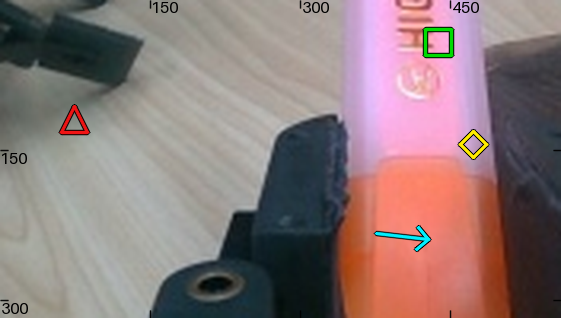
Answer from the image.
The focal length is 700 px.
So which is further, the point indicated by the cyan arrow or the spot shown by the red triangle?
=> the spot shown by the red triangle
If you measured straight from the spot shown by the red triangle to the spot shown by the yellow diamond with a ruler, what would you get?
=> 25.0 centimetres
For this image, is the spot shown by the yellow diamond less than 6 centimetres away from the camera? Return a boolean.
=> false
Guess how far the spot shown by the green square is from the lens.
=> 9.9 centimetres
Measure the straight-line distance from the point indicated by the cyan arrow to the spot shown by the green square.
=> 3.0 centimetres
